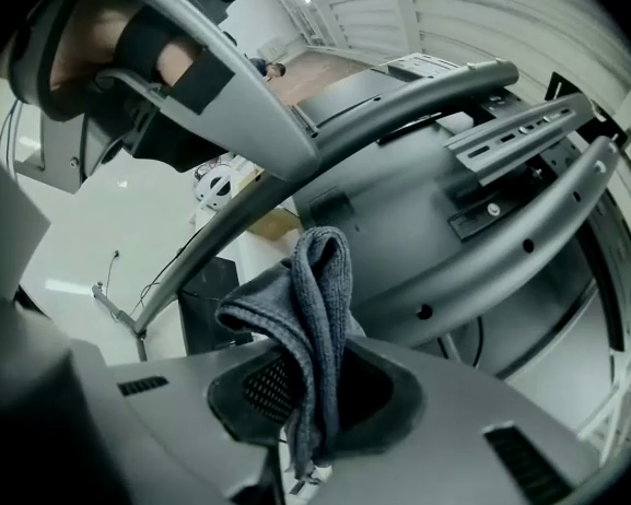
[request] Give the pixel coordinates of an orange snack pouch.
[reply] Not visible.
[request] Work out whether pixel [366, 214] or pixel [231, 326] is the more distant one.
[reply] Pixel [366, 214].
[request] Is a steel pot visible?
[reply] No.
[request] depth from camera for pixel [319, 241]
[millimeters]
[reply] 86 mm.
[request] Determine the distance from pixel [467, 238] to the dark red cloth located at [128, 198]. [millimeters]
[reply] Dark red cloth not visible.
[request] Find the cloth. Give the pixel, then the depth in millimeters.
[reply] [317, 306], 77 mm
